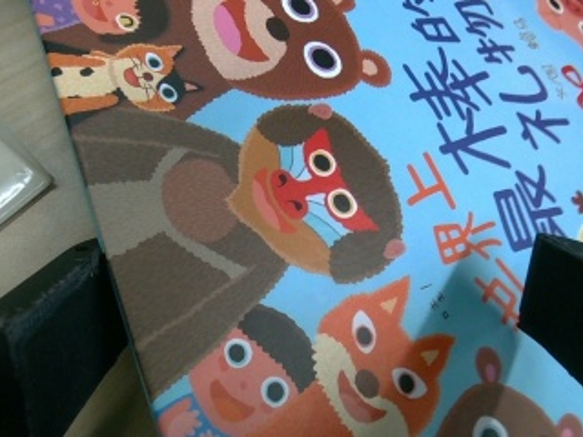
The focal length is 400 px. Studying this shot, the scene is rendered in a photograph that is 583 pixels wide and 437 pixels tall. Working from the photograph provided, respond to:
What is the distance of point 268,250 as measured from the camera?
0.273ft

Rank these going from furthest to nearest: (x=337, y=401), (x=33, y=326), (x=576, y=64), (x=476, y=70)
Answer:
(x=576, y=64)
(x=476, y=70)
(x=337, y=401)
(x=33, y=326)

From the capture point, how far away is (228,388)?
7.2 cm

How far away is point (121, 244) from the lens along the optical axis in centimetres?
7.5

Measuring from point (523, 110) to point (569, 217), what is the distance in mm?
39

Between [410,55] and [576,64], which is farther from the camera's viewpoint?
[576,64]

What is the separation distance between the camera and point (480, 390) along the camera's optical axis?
3.37 inches

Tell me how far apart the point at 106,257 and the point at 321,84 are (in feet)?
0.22

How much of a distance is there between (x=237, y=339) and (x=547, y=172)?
10.5 centimetres

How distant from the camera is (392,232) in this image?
0.09 meters

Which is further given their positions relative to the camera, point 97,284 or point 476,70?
point 476,70

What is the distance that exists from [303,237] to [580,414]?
7.6 cm

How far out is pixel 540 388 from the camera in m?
0.09

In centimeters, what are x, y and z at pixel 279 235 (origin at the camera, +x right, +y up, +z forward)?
(-0.3, -0.4, 8.5)

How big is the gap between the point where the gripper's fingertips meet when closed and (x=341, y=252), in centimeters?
2.6

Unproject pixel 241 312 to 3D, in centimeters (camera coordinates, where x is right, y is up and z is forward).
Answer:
(-1.0, -1.8, 7.7)

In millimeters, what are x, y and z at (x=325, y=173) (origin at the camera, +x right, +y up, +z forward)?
(8, 11, 94)

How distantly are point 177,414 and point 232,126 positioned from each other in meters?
0.06

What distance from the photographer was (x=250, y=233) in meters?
0.08

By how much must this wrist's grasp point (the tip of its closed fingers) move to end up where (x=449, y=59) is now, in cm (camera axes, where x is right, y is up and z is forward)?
(4.0, 5.8, 1.2)

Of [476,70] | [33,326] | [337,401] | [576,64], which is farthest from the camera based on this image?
[576,64]

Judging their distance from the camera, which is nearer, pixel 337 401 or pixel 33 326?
pixel 33 326

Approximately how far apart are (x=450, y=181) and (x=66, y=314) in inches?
3.57

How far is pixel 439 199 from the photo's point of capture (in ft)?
0.33

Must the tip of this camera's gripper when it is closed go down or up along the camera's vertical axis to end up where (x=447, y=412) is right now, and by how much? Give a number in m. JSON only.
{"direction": "down", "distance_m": 0.033}

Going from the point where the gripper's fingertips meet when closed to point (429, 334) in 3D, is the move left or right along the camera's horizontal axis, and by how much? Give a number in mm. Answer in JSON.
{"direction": "right", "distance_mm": 20}

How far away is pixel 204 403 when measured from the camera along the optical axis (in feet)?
0.23
